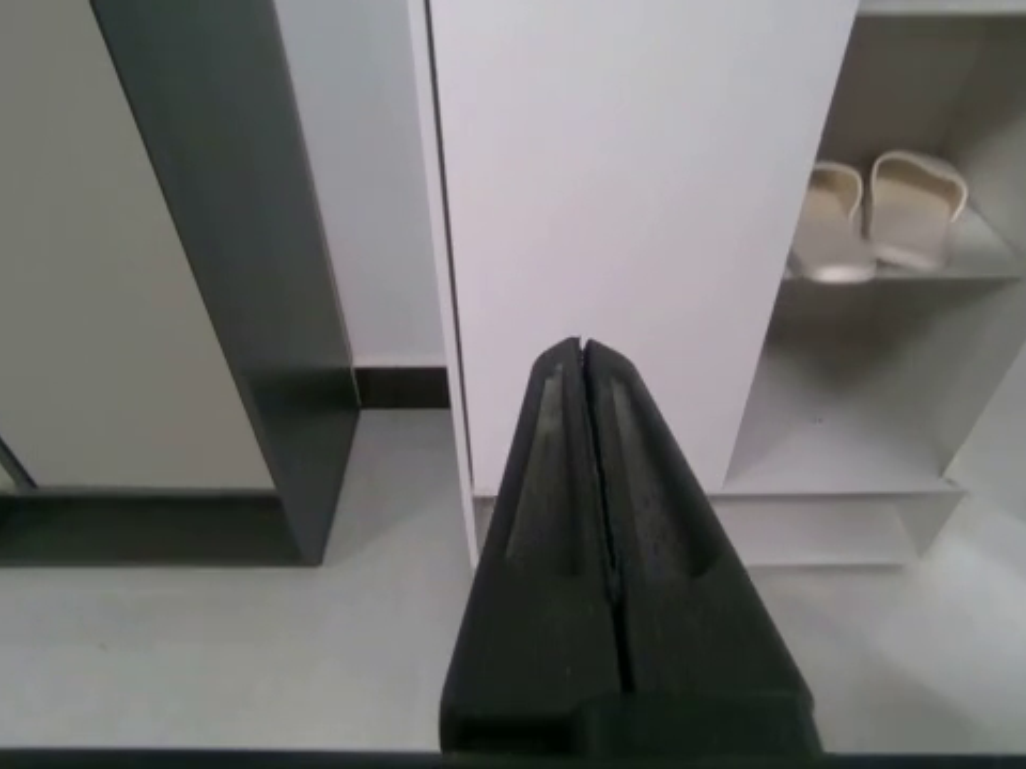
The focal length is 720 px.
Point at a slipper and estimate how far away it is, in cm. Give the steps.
Location: (920, 191)
Opposite edges: (871, 200), (952, 220)
Span in the image = √((952 − 871)² + (220 − 200)²) = 83 px
True span ≈ 6.8 cm
Distance from the camera = focal length × true span / span in the image = 720 × 6.8 / 83 = 59.0 cm
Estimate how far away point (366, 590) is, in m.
0.77
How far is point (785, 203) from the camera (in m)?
0.47
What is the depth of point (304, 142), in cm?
72.2
